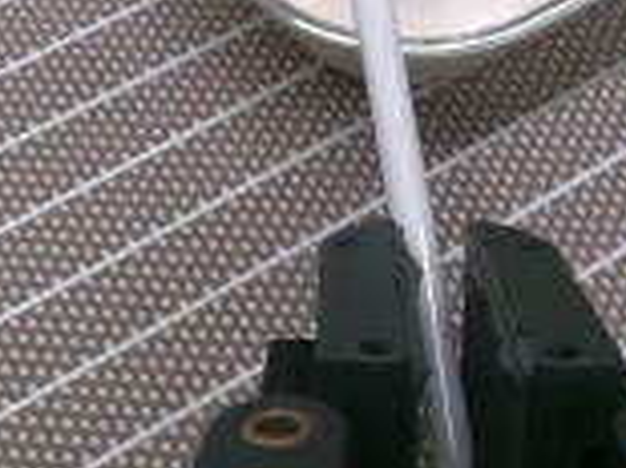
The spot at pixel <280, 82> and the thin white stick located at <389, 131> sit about 3.8 cm from each other.
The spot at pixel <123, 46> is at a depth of 14.5 cm.
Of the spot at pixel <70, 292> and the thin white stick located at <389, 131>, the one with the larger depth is the spot at pixel <70, 292>.
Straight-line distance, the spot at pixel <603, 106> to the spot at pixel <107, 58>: 7.8 cm.
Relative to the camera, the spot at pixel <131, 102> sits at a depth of 14.0 cm.
